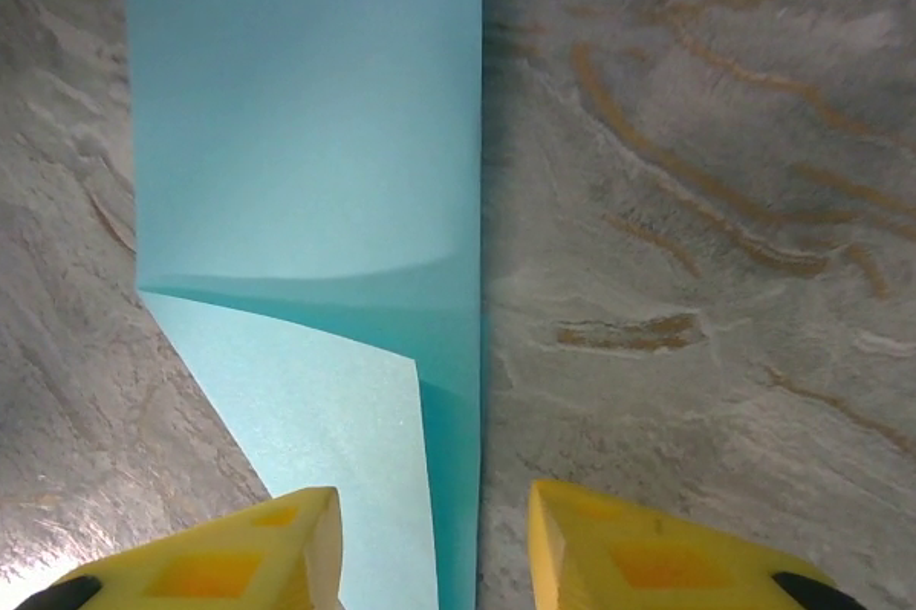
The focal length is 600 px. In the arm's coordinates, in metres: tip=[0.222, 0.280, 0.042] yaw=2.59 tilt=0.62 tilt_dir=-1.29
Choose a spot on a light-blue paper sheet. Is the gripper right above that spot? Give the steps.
Light-blue paper sheet: pixel (306, 49)
Spot straight below the gripper: (496, 463)
Gap right in the image ≈ -0.040 m
Gap up in the image ≈ 0.086 m
Image right, in the arm's axes = (cos(yaw), sin(yaw)) = (cos(2.59), sin(2.59)) = (-0.852, 0.524)
Image up, in the arm's axes = (-sin(yaw), cos(yaw)) = (-0.524, -0.852)
Move = gap right * image right + gap up * image up = -0.040 * (-0.852, 0.524) + 0.086 * (-0.524, -0.852) = (-0.011, -0.094) m
Target = tip + move = (0.222, 0.280) + (-0.011, -0.094) = (0.211, 0.186) m
Length of the move = sqrt((-0.011)^2 + (-0.094)^2) = 0.095 m
Lined up (within 0.02 m)? 0.095 >= 0.02, so no
